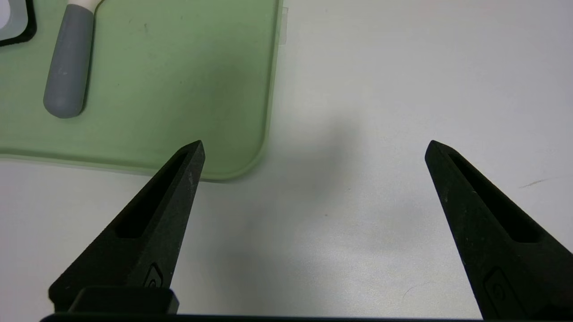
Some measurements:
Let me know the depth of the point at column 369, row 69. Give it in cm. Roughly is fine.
22cm
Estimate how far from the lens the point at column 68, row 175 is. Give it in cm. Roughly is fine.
23cm
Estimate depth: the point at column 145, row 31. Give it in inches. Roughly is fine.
9in
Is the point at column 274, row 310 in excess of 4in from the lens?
yes
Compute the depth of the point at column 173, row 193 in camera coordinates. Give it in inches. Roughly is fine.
3in
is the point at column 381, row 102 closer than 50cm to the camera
yes
